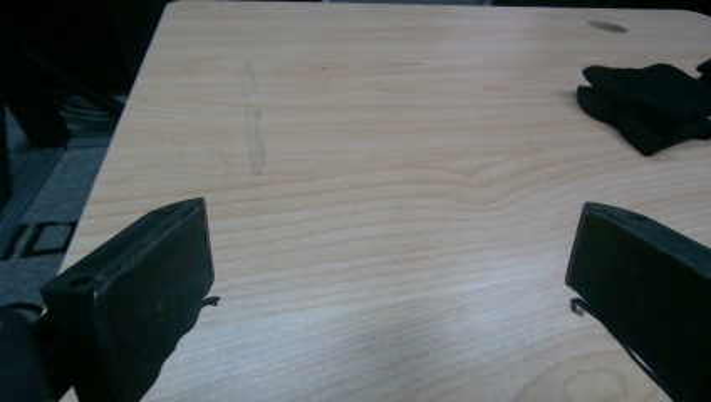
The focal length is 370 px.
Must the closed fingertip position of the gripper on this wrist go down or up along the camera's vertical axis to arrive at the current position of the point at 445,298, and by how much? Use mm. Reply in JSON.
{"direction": "down", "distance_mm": 33}

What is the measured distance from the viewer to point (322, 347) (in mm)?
132

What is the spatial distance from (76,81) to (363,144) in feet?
3.821

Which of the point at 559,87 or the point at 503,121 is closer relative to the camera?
the point at 503,121

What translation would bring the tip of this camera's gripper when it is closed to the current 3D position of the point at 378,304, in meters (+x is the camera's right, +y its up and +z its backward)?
(-0.001, -0.034, -0.033)

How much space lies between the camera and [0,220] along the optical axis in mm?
847

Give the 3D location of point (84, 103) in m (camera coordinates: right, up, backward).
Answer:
(-0.850, 0.309, -1.132)

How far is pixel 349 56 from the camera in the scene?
33.6cm

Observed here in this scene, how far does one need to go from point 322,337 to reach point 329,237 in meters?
0.050

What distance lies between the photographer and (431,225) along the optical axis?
18.2cm

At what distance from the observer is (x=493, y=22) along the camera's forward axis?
0.460 m

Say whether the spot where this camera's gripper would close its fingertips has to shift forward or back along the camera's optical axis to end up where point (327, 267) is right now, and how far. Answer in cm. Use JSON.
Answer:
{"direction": "forward", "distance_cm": 4.5}

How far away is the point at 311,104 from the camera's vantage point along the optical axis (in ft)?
0.858

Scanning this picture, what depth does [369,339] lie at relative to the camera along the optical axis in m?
0.136

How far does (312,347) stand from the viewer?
0.132m

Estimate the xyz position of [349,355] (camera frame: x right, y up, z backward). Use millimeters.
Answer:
(-2, -56, -130)

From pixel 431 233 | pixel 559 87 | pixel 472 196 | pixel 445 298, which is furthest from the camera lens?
pixel 559 87

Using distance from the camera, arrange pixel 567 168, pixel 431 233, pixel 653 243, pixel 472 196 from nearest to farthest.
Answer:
1. pixel 653 243
2. pixel 431 233
3. pixel 472 196
4. pixel 567 168

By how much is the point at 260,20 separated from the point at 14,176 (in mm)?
986

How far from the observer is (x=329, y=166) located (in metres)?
0.211

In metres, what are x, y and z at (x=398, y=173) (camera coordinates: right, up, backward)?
(0.025, 0.016, -0.210)

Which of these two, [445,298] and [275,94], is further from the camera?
[275,94]

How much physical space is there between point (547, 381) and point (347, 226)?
101mm

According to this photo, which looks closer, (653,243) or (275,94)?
(653,243)

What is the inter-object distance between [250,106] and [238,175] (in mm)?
76

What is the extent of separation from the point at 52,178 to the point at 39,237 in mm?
222

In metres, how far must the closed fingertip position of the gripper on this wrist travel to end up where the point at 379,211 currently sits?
0.072
